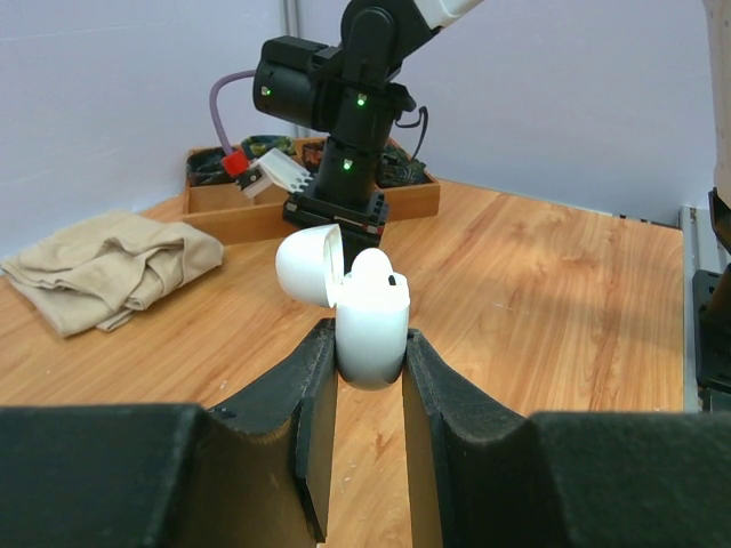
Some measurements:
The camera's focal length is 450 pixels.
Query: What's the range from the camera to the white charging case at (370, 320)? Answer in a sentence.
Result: It's roughly 115mm from the lens.
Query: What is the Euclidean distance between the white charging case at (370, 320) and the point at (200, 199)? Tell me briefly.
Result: 564mm
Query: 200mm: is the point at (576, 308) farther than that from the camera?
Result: yes
